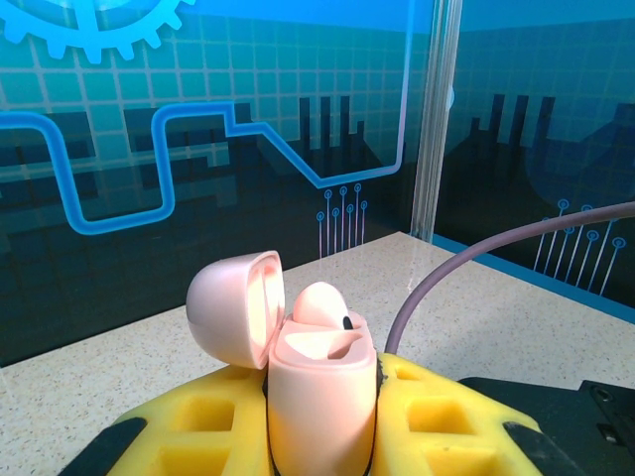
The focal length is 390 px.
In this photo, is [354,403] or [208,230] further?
[208,230]

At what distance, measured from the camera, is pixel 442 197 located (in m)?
0.85

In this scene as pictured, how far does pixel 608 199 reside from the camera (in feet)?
1.96

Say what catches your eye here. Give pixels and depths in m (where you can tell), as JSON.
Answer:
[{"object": "purple cable", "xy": [462, 259]}, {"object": "case", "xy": [319, 397], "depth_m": 0.064}]

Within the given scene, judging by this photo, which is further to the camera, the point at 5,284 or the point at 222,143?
the point at 222,143

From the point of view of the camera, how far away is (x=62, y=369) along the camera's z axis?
46.5 cm

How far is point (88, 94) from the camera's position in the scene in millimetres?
446

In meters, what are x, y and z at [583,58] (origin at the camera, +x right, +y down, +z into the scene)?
(0.406, -0.273, 0.581)

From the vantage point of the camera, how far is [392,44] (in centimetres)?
69.7

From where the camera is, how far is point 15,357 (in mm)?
478

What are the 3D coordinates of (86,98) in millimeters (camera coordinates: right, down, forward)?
(-269, -162, 445)

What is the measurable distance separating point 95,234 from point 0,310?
0.14 meters

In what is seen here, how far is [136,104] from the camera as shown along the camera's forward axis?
47.9 cm

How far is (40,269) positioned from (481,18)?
800 millimetres

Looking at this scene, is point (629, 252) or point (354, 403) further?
point (629, 252)

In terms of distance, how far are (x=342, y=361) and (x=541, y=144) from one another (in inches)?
28.58

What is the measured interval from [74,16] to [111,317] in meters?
0.37

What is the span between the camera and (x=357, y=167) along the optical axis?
2.421 ft
